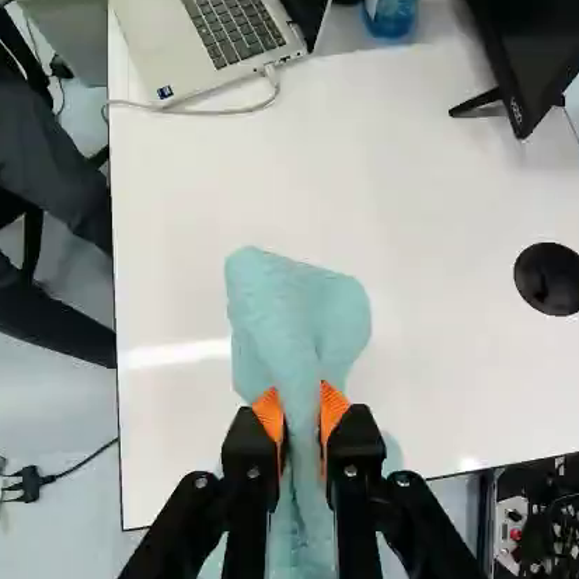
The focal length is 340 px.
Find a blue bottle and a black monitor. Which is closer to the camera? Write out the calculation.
Blue bottle: pixel (393, 6), depth ≈ 42.8 cm
Black monitor: pixel (537, 35), depth ≈ 32.7 cm
Comparison: 32.7 < 42.8
Closer: black monitor
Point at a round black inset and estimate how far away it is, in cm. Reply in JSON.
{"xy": [555, 279], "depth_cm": 37.9}
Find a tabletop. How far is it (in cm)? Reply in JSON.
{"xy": [439, 170], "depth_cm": 41.7}
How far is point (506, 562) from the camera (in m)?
0.878
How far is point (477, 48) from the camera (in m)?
0.461
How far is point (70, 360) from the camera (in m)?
1.167
